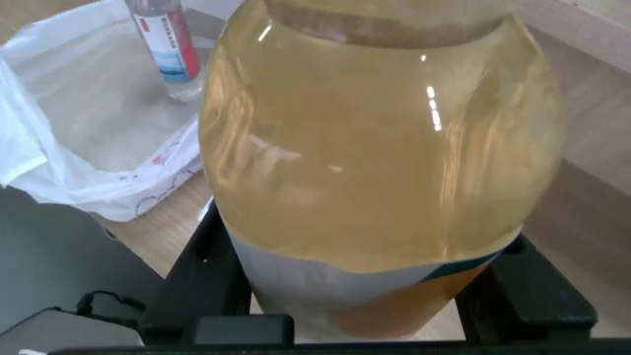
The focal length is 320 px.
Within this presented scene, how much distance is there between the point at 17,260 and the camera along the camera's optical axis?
90.8 centimetres

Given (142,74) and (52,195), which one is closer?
(52,195)

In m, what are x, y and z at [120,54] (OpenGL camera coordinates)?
(-0.287, 0.179, -0.466)

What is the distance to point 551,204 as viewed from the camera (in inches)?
16.45

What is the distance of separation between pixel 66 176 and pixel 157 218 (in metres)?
0.106

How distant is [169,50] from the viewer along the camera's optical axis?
1.313ft

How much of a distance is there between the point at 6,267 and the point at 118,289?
0.324m

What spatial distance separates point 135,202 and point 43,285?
31.88 inches

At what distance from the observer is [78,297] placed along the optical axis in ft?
2.891

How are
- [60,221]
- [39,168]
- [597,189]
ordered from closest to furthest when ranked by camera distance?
[39,168]
[597,189]
[60,221]

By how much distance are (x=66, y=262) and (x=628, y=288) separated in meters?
1.228

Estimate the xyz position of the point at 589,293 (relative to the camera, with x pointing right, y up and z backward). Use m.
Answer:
(0.322, -0.138, -0.373)

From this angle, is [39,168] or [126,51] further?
[126,51]

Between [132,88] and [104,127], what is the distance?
0.074 meters

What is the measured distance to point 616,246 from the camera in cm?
40.1

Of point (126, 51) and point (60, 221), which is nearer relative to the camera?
point (126, 51)

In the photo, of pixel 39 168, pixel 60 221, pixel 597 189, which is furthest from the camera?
pixel 60 221

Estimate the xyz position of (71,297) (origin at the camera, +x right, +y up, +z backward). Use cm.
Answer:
(-68.1, -33.9, -88.0)

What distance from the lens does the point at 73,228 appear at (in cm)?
95.9

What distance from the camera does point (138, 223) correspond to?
392mm

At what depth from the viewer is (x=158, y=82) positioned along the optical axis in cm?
48.9

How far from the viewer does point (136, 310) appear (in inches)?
35.13

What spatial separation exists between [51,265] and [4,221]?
0.714ft
